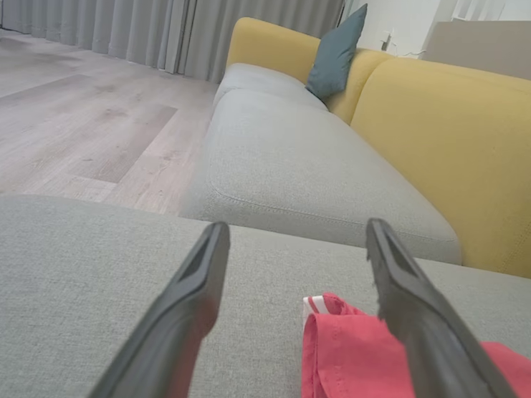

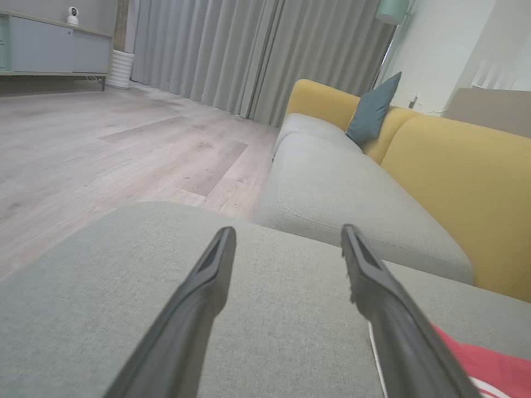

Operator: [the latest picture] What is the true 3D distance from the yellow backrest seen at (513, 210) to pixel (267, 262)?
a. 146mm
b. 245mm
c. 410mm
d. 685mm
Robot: d.
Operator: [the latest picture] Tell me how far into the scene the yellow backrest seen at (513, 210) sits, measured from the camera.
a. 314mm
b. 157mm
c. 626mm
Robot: c.
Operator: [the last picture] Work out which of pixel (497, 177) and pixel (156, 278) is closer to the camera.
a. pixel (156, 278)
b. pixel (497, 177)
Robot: a.
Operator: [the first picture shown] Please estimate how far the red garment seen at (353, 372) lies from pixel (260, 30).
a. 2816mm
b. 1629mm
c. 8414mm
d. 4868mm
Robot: a.
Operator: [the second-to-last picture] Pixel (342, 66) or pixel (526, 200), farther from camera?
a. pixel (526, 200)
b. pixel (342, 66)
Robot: b.
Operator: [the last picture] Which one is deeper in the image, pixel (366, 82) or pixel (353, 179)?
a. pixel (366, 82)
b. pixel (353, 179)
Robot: a.
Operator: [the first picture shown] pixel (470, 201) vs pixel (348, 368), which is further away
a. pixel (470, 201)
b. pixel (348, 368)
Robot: a.
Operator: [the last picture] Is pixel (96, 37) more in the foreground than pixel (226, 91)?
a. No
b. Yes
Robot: b.
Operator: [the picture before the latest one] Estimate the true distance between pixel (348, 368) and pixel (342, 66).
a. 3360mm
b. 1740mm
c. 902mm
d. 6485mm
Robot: b.
